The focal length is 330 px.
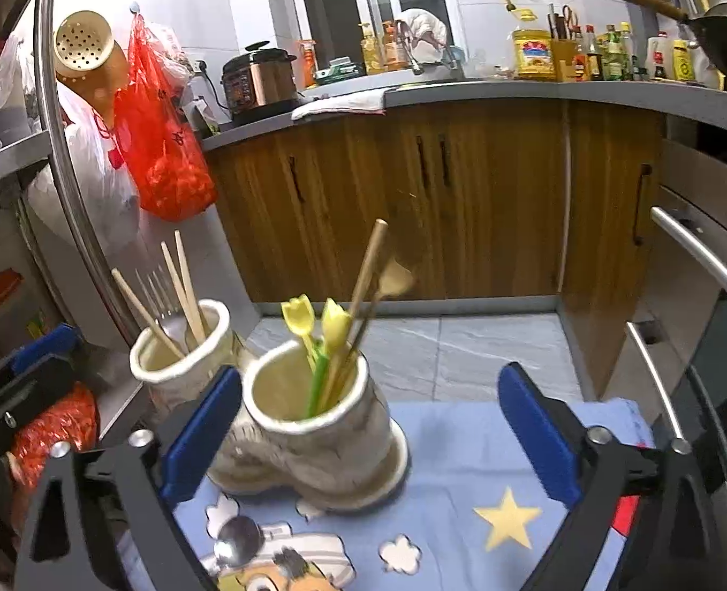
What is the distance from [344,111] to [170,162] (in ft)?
1.691

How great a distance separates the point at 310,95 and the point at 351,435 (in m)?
1.503

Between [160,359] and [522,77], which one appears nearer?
[160,359]

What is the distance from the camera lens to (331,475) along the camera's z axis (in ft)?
0.597

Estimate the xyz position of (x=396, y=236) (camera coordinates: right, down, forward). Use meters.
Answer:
(0.105, -0.190, 1.038)

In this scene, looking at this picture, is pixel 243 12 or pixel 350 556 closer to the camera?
pixel 350 556

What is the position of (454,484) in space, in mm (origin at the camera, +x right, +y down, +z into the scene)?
(71, 149, 221)

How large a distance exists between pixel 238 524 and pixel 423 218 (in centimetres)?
92.9

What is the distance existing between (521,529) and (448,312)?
3.327 feet

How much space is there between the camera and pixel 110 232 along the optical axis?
58.3 cm

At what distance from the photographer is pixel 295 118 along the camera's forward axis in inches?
33.32

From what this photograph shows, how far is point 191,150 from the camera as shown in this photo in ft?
2.646

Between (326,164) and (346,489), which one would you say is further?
(326,164)

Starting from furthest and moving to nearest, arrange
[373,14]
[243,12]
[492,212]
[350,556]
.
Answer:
[373,14] > [243,12] > [492,212] > [350,556]

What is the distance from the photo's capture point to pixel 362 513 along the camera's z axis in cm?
21.9

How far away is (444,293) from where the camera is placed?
3.690 ft

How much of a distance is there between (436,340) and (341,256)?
1.433 ft

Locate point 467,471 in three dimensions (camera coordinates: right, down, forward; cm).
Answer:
(8.2, 14.1, 22.7)

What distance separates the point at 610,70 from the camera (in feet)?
2.211

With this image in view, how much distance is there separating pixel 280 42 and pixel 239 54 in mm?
198

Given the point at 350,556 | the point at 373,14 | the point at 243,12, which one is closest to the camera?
the point at 350,556

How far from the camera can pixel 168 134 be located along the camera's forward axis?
72.2cm

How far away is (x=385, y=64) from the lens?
3.945ft
